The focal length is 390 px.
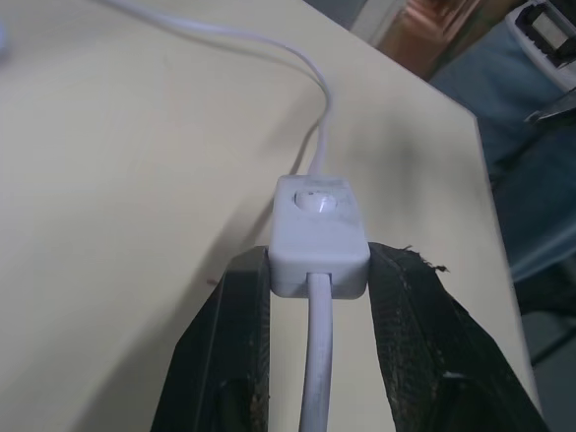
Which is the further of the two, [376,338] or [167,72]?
[167,72]

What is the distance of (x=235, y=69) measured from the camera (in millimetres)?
281

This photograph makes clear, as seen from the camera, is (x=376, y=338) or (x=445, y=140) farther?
(x=445, y=140)

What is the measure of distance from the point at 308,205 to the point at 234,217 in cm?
7.5

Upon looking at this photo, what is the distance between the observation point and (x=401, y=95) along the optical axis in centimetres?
41.8

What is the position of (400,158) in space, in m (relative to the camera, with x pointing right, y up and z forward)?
(0.087, 0.044, 0.302)

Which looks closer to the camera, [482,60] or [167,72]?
[167,72]

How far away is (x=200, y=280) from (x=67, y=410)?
0.059 metres

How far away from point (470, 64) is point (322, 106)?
0.713m

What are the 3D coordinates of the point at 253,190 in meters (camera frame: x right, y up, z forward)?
(-0.018, 0.013, 0.199)

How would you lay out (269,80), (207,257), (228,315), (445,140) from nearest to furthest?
(228,315) < (207,257) < (269,80) < (445,140)

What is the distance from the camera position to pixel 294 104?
0.285 meters

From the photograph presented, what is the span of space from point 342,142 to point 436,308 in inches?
8.61

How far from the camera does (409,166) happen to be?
300 millimetres

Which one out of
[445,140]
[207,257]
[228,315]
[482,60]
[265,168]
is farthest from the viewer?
[482,60]

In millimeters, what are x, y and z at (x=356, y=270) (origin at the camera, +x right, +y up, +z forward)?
(17, -13, 95)

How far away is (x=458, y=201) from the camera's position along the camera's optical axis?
301mm

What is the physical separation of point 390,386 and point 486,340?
0.076 feet

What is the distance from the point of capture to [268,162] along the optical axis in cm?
22.0

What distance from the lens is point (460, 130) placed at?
0.432 metres

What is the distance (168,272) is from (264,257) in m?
0.060

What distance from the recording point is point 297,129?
0.860 ft

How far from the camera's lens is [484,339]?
6.7 cm
